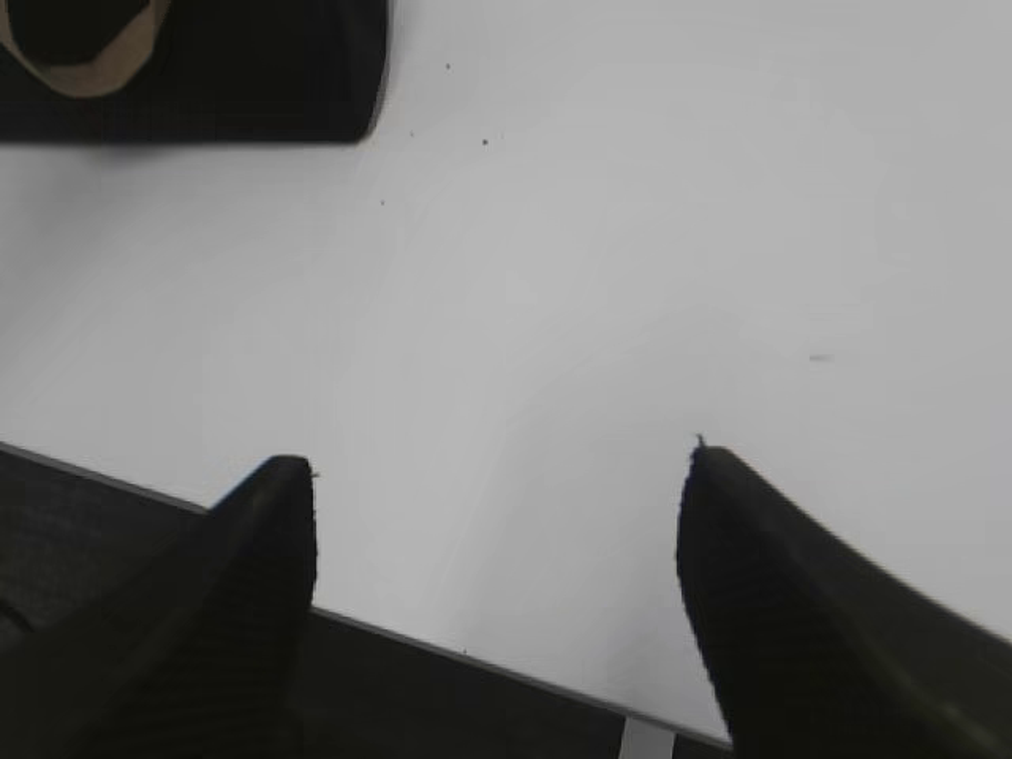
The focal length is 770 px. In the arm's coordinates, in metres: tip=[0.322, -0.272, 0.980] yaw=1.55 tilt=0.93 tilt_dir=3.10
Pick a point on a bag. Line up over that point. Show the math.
Bag: pixel (207, 81)
Where the gripper would land: (481, 669)
Error right in the picture ≈ -0.136 m
Error up in the picture ≈ 0.271 m
Picture right, in the arm's axes = (cos(yaw), sin(yaw)) = (cos(1.55), sin(1.55)) = (0.021, 1.000)
Picture up, in the arm's axes = (-sin(yaw), cos(yaw)) = (-1.000, 0.021)
Move = error right × picture right + error up × picture up = -0.136 × (0.021, 1.000) + 0.271 × (-1.000, 0.021) = (-0.274, -0.130) m
Goal = tip + move = (0.322, -0.272) + (-0.274, -0.130) = (0.048, -0.402) m
Distance to move = √((-0.274)² + (-0.130)²) = 0.303 m
Already lined up (within 0.02 m)? 0.303 ≥ 0.02, so no
